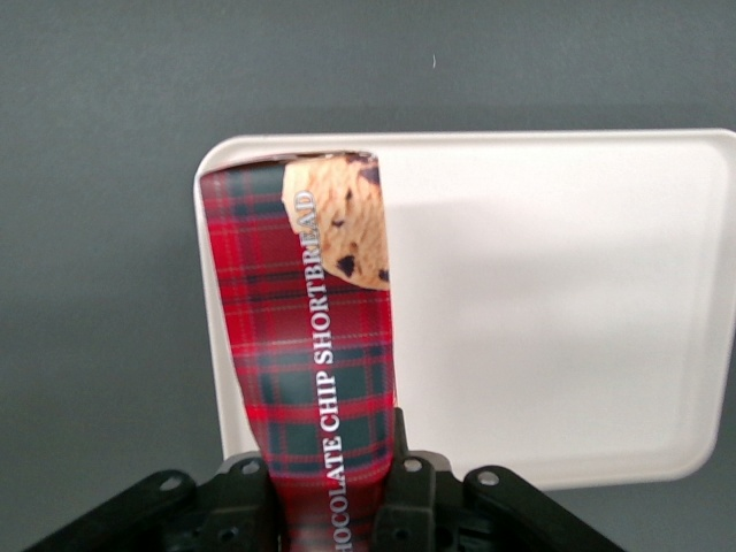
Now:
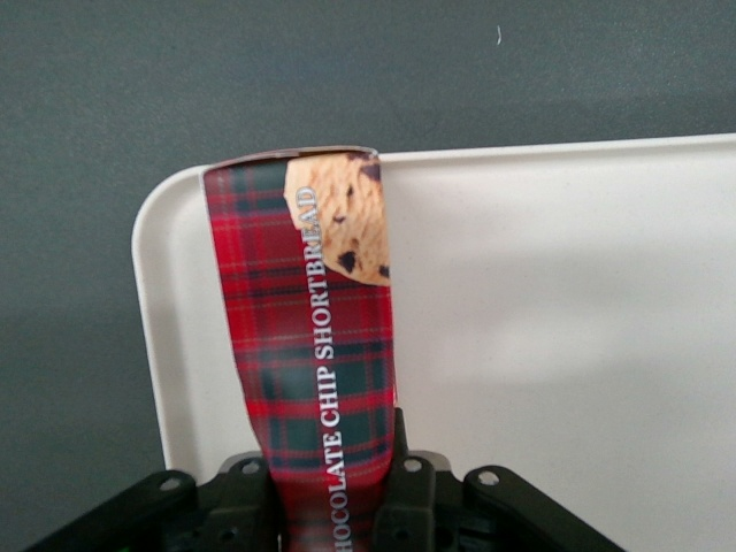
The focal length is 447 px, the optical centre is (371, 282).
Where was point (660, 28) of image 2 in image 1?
[530, 55]
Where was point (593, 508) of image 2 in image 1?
[485, 363]
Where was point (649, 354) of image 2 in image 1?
[521, 262]
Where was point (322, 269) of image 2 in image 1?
moved
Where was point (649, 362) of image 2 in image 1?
[521, 268]
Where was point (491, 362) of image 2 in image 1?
[422, 264]
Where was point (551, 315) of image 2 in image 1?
[460, 234]
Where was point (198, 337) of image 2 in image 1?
hidden
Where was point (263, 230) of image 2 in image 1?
moved
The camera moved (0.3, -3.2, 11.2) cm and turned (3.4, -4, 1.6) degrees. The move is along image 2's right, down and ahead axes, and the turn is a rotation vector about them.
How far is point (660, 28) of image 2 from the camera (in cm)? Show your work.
Match in image 1: (530, 55)
Lens distortion: small
Corrected for the turn = (530, 55) rotated by (-3.4, 4, -1.6) degrees = (555, 77)
Shift in x = 555 - 660 = -105 px
Pixels from centre = 555 - 371 = 184 px
Depth = (focal length * move right - pixels from centre * move ahead) / shift = (447 * 0.3 - 184 * 11.2) / (-105) = (134.1 - 2060.8) / (-105) = -1926.7 / (-105) = 18.3 cm
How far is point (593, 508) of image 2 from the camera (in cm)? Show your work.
Match in image 1: (485, 363)
Lens distortion: small
Corrected for the turn = (485, 363) rotated by (-3.4, 4, -1.6) degrees = (523, 389)
Shift in y = 389 - 508 = -119 px
Pixels from centre = 389 - 282 = 107 px
Depth = (focal length * move down - pixels from centre * move ahead) / shift = (447 * (-3.2) - 107 * 11.2) / (-119) = (-1430.4 - 1198.4) / (-119) = -2628.8 / (-119) = 22.1 cm
